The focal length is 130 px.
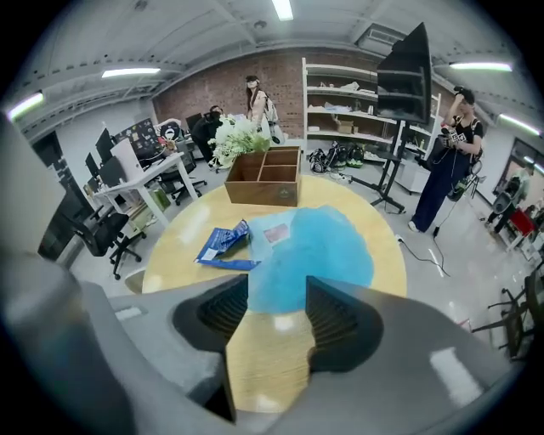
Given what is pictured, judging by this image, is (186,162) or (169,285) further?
(186,162)

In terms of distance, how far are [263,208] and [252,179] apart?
13.8 centimetres

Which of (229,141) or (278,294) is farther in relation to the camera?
(229,141)

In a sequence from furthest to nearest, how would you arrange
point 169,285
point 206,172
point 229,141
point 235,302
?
point 206,172 → point 229,141 → point 169,285 → point 235,302

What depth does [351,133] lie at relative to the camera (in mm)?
2089

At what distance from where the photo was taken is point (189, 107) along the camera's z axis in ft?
8.463

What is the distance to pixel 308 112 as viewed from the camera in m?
2.085

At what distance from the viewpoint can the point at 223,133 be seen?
335 mm

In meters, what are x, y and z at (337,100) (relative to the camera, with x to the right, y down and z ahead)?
(1.315, -2.384, 2.012)

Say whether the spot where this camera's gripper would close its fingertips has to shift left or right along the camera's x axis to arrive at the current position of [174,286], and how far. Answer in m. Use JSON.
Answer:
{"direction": "left", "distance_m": 0.188}

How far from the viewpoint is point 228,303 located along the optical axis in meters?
0.065

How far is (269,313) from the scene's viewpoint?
0.159 m

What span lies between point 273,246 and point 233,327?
0.160 meters

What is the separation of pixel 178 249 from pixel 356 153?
2.924 metres

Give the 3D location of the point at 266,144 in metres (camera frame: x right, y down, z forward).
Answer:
(-0.026, -0.201, 0.346)

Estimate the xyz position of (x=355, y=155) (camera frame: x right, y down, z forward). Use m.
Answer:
(1.583, -1.161, 2.158)

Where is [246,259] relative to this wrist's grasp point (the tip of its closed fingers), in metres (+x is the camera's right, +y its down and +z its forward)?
(-0.049, 0.034, 0.127)

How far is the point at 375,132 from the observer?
218.2 cm

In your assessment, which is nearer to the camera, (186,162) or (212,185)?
(186,162)

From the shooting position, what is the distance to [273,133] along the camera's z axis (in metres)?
2.004

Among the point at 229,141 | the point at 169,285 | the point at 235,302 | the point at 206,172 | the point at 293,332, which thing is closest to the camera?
the point at 235,302

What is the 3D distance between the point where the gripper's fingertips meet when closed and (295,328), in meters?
0.115

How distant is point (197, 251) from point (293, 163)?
0.332 m

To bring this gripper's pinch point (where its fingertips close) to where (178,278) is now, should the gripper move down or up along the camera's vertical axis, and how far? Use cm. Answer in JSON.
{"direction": "down", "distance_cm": 7.6}

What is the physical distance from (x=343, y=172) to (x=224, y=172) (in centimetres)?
233.2

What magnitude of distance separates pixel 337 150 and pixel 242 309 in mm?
2557

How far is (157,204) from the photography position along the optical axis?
1.553 metres
